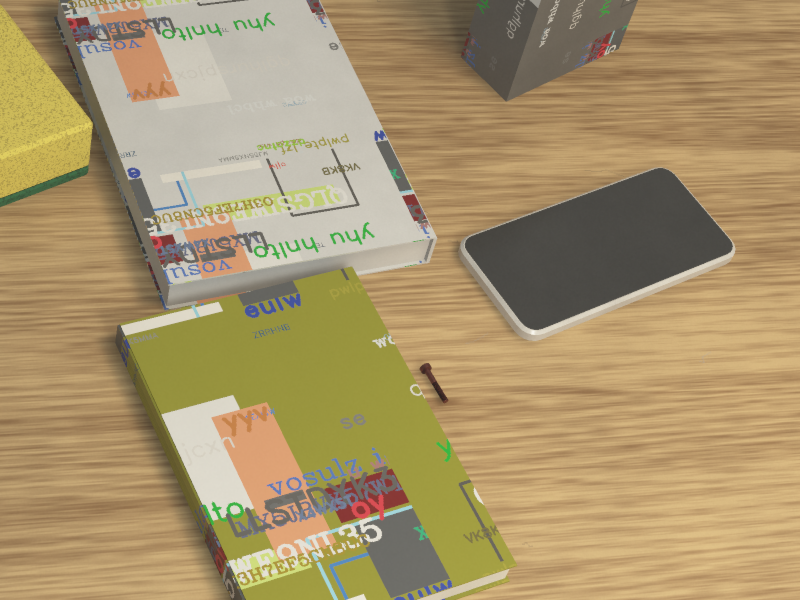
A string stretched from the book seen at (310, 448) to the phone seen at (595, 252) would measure 8.3in.
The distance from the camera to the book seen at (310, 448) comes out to 33.0in.
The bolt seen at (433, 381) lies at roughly 35.0in from the camera.
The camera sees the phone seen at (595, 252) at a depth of 37.7in.
